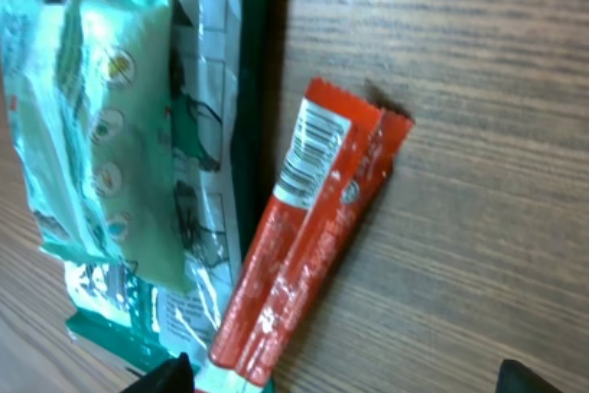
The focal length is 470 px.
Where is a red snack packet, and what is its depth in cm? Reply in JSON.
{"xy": [350, 191], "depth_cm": 14.6}
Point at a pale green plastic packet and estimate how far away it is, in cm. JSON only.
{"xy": [83, 32], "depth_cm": 14.4}
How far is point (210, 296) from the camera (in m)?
0.20
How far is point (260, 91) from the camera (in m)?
0.17
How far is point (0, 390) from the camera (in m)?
0.44
